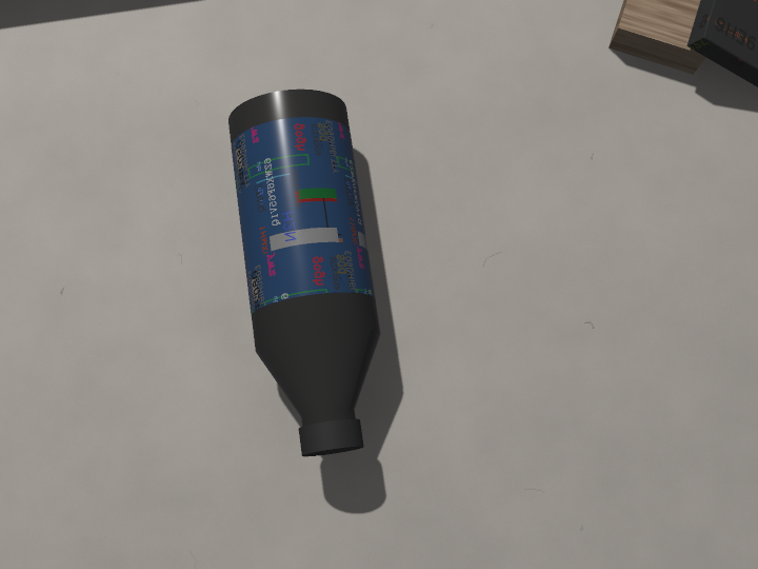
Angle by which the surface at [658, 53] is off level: 90°
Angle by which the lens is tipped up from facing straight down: 14°
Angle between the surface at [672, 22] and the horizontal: 0°
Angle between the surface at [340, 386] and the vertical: 52°
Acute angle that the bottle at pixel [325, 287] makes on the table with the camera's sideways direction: 82°
